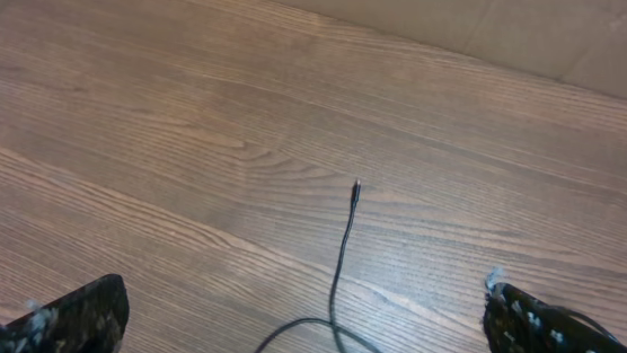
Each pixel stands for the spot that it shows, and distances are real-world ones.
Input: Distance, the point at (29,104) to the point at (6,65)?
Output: ~9.0 centimeters
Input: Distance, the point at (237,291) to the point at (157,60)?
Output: ~36.8 centimeters
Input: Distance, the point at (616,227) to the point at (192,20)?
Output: ~67.0 centimeters
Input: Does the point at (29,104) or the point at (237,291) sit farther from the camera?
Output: the point at (29,104)
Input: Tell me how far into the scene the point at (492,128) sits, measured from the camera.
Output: ~51.3 centimeters
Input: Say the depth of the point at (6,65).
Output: ~55.1 centimeters
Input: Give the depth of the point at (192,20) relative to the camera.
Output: ~58.4 centimeters
